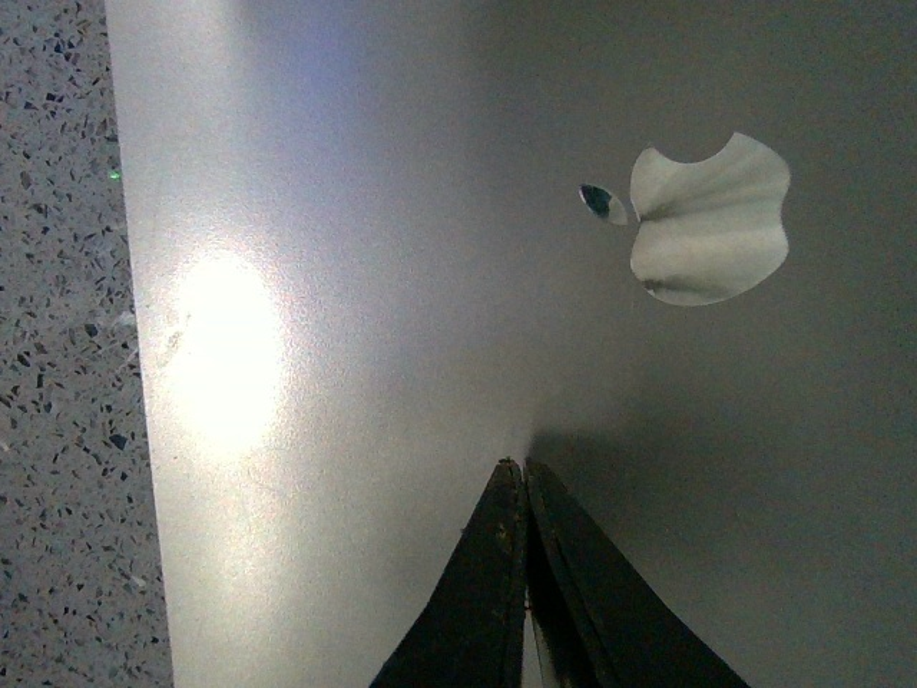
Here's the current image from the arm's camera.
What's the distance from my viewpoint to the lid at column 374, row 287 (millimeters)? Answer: 106 millimeters
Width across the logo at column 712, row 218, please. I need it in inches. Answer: 1.1 inches
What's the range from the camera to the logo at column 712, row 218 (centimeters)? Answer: 10.5 centimeters
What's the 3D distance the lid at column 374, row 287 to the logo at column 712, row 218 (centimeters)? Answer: 6.4 centimeters
